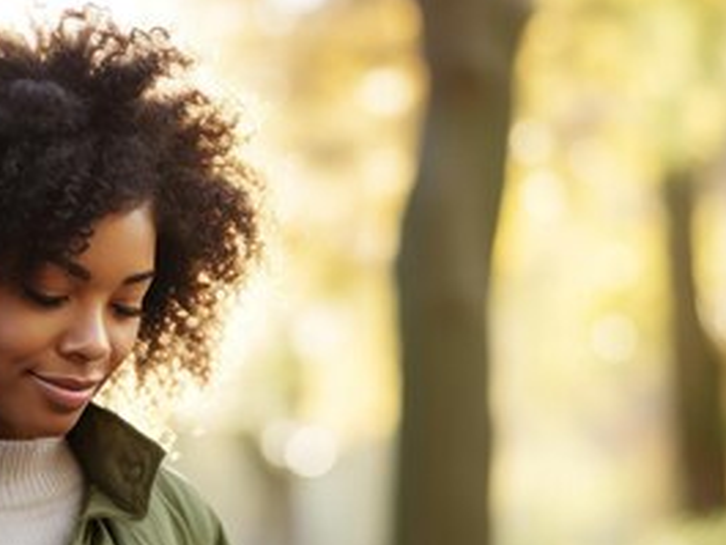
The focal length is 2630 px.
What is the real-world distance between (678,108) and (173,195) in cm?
1748

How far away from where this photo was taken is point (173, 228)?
11.4 ft

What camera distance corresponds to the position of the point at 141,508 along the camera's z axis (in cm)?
332

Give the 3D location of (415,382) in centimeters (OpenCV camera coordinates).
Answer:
(22, 47, 1131)

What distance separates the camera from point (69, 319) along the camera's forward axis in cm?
316

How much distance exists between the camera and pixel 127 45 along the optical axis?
3.43 meters

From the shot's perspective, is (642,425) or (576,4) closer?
(576,4)

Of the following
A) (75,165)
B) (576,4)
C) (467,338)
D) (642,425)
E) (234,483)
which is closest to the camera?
(75,165)

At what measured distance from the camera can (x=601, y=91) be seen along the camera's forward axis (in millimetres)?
21786

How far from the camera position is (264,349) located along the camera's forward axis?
29.6 meters

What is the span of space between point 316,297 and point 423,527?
13.5 metres

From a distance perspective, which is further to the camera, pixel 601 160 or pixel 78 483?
pixel 601 160

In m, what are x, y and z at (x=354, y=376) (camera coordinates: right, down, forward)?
(-0.09, 1.12, 28.47)

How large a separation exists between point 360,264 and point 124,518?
67.7ft

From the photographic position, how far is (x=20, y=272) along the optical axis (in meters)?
3.18

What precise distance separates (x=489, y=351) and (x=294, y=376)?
1905cm

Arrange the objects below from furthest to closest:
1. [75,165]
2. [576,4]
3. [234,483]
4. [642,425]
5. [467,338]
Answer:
[234,483]
[642,425]
[576,4]
[467,338]
[75,165]

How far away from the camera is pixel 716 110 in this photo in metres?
20.7

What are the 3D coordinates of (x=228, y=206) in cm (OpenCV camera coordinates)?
(-18, -9, 355)

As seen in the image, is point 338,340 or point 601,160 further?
point 338,340

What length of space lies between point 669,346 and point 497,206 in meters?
11.8

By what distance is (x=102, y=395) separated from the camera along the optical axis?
3.71m

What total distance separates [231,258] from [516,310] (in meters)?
26.1
